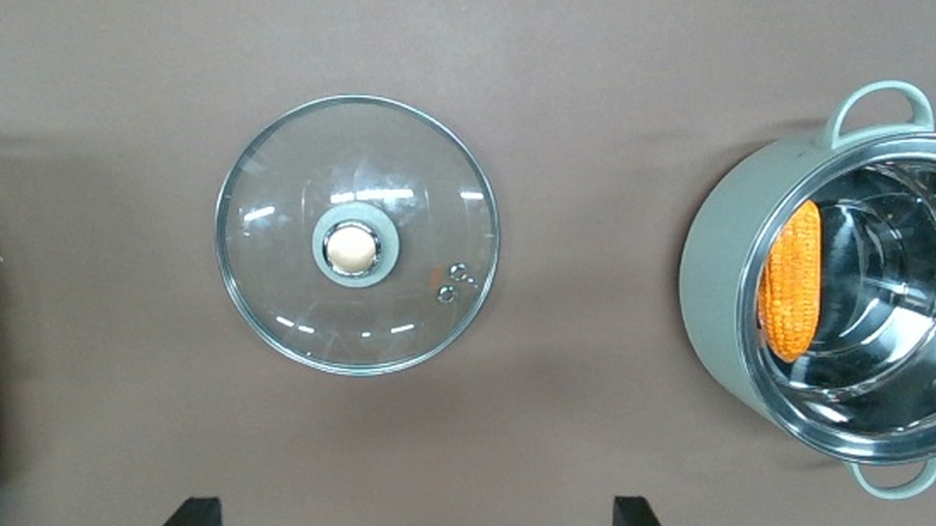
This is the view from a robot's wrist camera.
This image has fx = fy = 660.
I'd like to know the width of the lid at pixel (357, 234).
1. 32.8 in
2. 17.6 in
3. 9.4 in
3.
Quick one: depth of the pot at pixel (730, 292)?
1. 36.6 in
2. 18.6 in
2.
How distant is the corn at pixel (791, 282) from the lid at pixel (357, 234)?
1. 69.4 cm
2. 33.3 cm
2.
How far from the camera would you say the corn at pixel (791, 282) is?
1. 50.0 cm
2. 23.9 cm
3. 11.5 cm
1.
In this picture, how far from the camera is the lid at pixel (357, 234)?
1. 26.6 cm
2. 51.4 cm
2.
